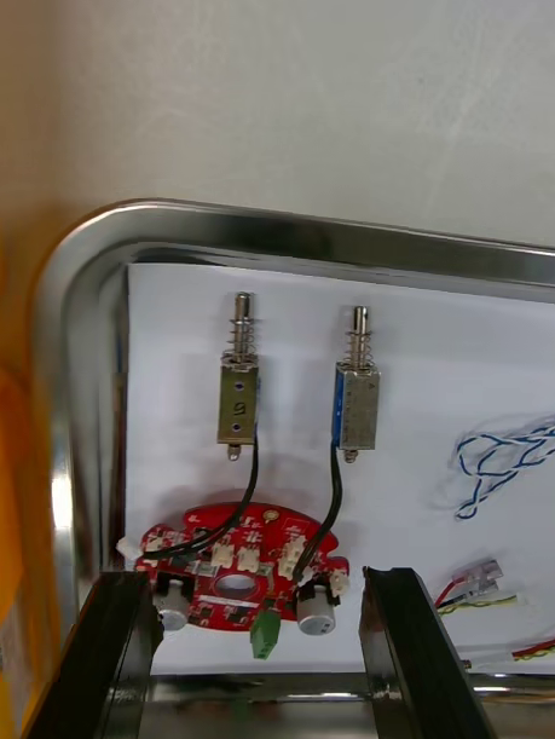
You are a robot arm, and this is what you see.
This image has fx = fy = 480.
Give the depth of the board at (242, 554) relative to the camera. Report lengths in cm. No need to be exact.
About 19 centimeters.
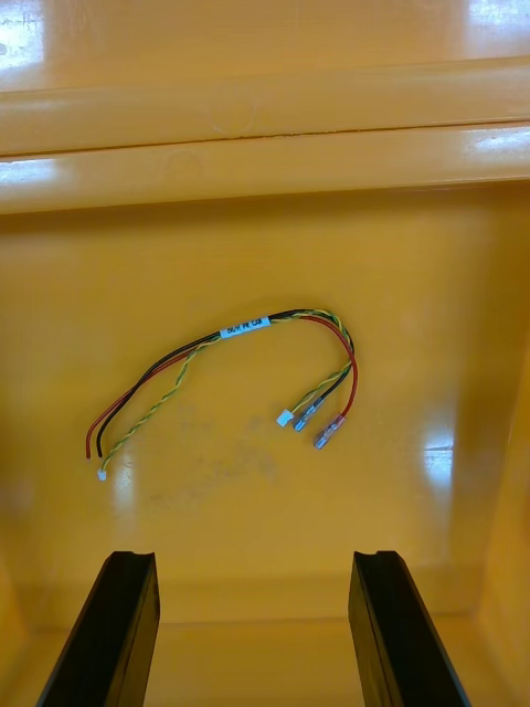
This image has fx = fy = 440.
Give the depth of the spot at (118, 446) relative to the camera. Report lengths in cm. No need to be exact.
About 23 centimeters.
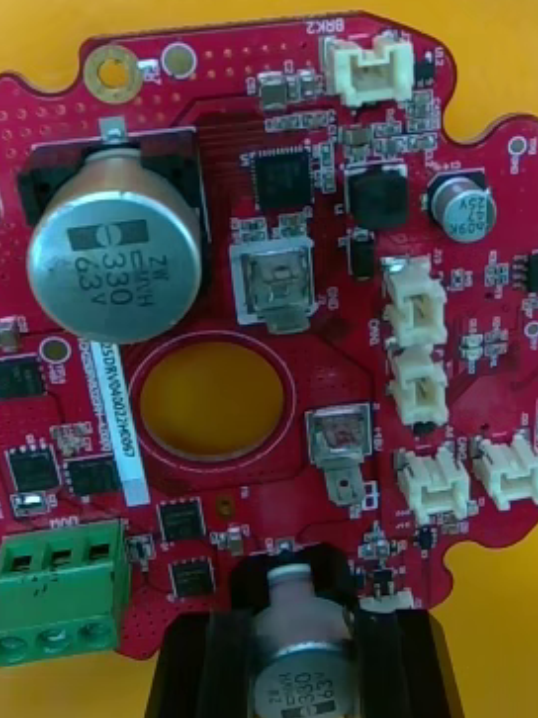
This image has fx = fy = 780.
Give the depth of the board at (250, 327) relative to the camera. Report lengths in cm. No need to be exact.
About 10 centimeters.
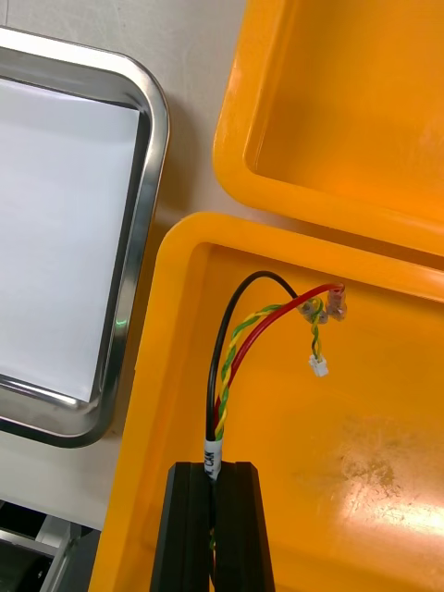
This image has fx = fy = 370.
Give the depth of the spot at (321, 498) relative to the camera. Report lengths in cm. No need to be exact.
About 28 centimeters.
